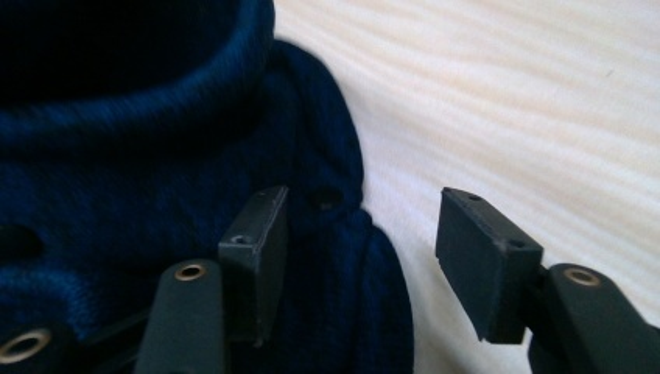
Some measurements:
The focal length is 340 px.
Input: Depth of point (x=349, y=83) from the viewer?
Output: Roughly 0.163 m.
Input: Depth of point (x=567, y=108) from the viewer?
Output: Roughly 0.139 m.
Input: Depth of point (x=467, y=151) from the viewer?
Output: Roughly 0.137 m.
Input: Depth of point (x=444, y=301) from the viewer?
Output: Roughly 0.113 m.
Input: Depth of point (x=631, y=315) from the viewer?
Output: Roughly 0.056 m.
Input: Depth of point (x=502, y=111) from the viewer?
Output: Roughly 0.143 m.
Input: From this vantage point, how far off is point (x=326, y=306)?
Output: Roughly 0.096 m.
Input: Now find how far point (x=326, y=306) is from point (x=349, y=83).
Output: Roughly 0.108 m.
